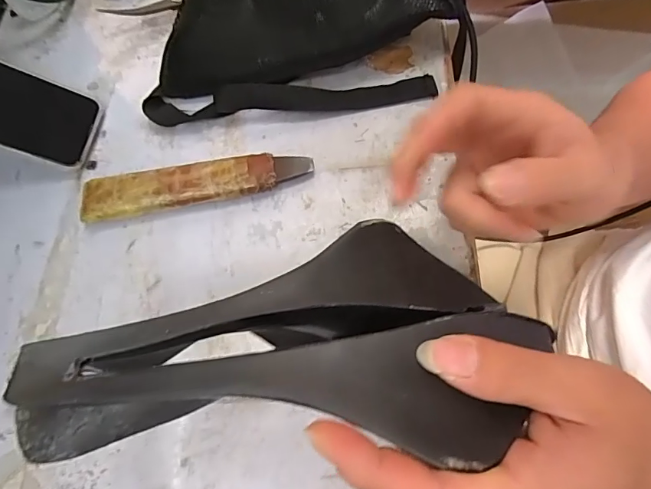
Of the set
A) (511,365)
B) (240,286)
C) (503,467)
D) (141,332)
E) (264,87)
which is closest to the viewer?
(503,467)

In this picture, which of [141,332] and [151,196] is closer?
[141,332]

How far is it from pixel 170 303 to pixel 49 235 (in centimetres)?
13.1

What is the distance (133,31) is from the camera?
1.499 feet

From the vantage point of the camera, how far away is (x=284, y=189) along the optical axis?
0.366 metres

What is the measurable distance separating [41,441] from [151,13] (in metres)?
0.422

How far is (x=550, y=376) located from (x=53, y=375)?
202mm

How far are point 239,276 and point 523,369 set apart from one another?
0.226 metres

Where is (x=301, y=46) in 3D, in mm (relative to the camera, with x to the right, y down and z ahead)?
(-21, -177, 387)

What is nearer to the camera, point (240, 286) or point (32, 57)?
point (240, 286)

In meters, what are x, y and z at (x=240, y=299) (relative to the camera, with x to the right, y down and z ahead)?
(-0.040, 0.026, 0.209)

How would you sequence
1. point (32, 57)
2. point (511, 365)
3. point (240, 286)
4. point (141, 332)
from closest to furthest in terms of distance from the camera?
point (511, 365)
point (141, 332)
point (240, 286)
point (32, 57)

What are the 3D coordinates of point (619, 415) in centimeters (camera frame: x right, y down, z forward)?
(11.2, 6.5, 15.9)

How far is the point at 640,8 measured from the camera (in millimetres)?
777

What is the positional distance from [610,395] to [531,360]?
0.101 ft

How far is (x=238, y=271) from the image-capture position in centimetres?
34.3

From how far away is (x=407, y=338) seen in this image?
181mm

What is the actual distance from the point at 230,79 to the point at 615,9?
31.06 inches

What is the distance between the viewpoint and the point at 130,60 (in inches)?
17.48

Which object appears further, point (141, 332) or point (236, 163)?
point (236, 163)

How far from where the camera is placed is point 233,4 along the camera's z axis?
1.208ft

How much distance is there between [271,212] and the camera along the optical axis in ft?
1.185

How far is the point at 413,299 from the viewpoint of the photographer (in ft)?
0.707
